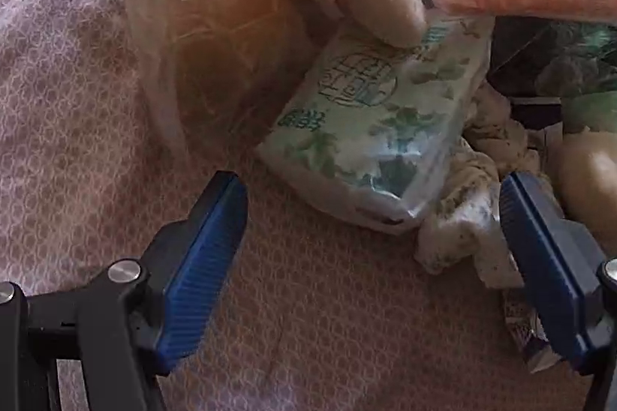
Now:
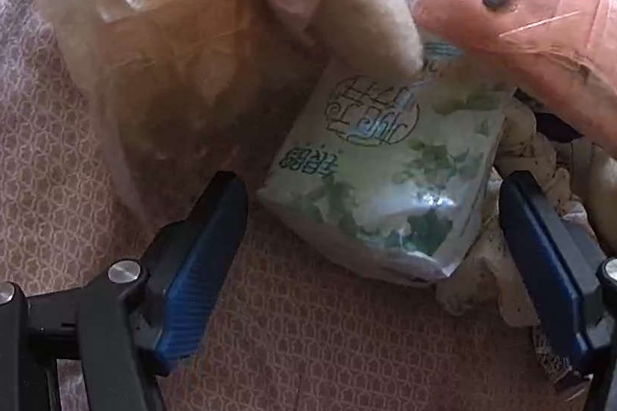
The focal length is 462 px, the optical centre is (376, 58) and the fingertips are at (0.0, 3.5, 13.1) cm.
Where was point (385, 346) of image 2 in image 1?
[362, 297]
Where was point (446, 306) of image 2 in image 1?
[424, 264]
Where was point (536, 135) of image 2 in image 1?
[509, 121]
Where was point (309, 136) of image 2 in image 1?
[304, 100]
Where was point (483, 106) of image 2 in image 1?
[450, 76]
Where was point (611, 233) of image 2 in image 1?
[574, 204]
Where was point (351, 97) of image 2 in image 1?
[341, 70]
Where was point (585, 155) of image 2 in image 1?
[557, 140]
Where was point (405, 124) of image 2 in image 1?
[384, 92]
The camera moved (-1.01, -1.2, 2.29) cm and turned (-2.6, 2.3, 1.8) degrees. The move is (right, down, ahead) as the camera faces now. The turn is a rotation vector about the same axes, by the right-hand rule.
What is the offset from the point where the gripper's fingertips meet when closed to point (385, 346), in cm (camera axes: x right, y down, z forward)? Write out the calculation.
In image 1: (362, 297)
Lens distortion: too large to triangulate
Depth ≈ 11.5 cm
Right of the camera ≈ 0.2 cm
Down from the camera ≈ 8.3 cm
From the fingertips = (right, down, depth) − fingertips = (0.2, 8.3, 11.5) − (0.0, 3.5, 13.1) = (0.2, 4.8, -1.6) cm
Between the fingers? no
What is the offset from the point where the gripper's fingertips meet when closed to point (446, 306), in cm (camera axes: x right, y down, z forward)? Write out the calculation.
In image 1: (424, 264)
Lens distortion: too large to triangulate
Depth ≈ 12.1 cm
Right of the camera ≈ 2.0 cm
Down from the camera ≈ 7.3 cm
From the fingertips = (right, down, depth) − fingertips = (2.0, 7.3, 12.1) − (0.0, 3.5, 13.1) = (2.0, 3.8, -1.0) cm
Between the fingers? no
